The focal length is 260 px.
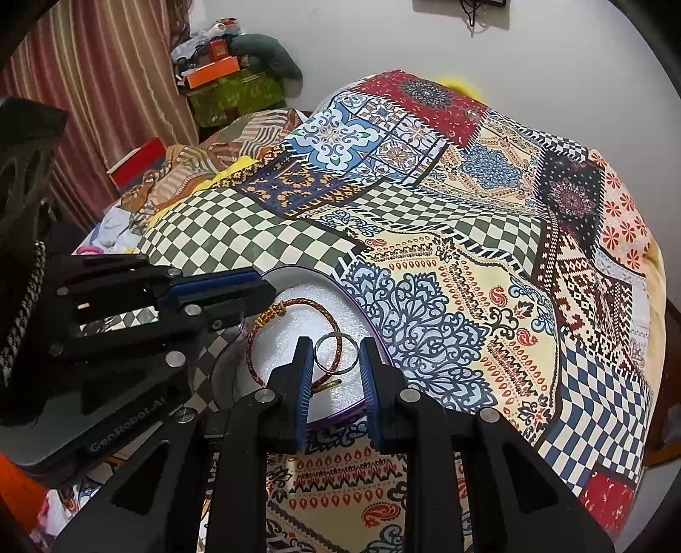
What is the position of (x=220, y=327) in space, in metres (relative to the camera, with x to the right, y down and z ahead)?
(-0.048, 0.020, 0.107)

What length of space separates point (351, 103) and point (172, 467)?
485 millimetres

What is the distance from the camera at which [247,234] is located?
214 millimetres

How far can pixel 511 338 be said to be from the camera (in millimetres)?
143

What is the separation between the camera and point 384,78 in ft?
1.400

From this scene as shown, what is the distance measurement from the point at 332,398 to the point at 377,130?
0.390 metres

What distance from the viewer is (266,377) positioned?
0.455 feet

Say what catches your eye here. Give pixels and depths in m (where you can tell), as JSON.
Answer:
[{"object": "thin metal ring", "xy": [336, 354]}, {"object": "red cord bracelet", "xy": [294, 335]}, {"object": "green box", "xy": [238, 93], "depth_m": 1.099}, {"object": "patchwork quilt", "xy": [489, 297], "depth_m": 0.170}, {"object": "striped curtain", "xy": [111, 85]}, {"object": "round purple-rimmed tray", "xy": [307, 272], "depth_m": 0.162}]

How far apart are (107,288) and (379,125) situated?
16.44 inches

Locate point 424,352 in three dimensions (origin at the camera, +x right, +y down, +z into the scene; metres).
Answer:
(0.058, 0.044, 0.155)

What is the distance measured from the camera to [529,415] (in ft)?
0.327

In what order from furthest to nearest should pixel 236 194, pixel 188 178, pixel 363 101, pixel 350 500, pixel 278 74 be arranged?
pixel 278 74
pixel 188 178
pixel 363 101
pixel 236 194
pixel 350 500

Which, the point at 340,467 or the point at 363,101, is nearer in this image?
the point at 340,467

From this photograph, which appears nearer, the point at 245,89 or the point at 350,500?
the point at 350,500

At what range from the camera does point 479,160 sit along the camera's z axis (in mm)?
361

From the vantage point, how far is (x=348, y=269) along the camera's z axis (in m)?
0.185

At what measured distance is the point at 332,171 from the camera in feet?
1.084

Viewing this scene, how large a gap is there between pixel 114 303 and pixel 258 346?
0.087 meters
